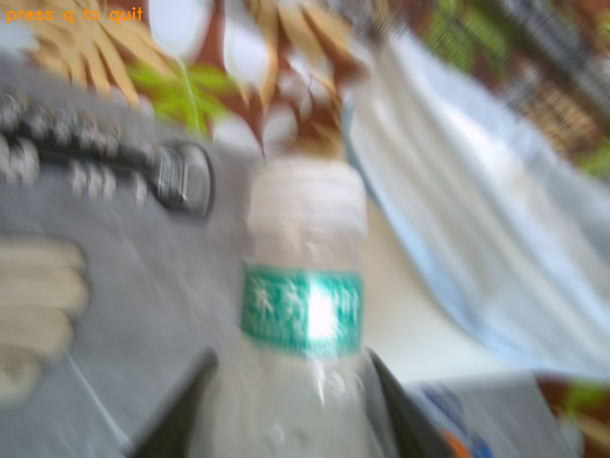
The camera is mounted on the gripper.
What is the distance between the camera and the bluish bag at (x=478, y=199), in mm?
about 112 millimeters
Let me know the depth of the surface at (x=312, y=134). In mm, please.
about 525 millimeters
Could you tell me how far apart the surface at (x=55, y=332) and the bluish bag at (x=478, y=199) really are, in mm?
about 332 millimeters
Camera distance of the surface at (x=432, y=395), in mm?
about 352 millimeters
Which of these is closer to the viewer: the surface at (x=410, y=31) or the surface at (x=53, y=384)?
the surface at (x=53, y=384)
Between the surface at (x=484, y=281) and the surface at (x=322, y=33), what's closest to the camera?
the surface at (x=484, y=281)
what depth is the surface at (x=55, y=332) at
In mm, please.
about 217 millimeters
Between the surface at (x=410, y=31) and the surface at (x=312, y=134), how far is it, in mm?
about 217 millimeters
